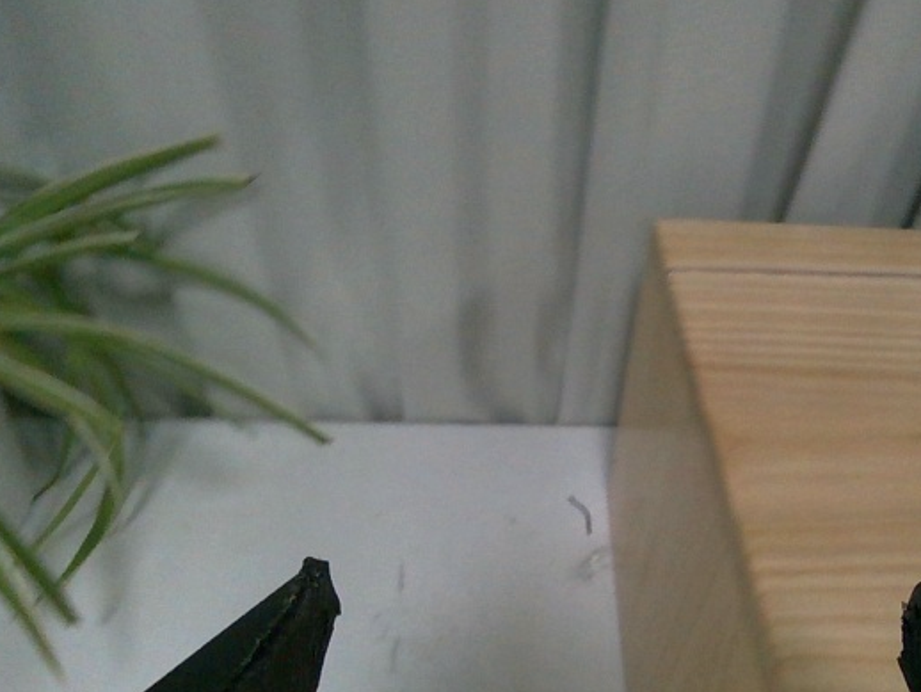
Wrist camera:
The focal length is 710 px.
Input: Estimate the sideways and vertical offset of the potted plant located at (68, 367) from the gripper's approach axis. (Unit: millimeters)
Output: left by 284, down by 105
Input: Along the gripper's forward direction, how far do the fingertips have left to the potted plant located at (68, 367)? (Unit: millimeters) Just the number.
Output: 293
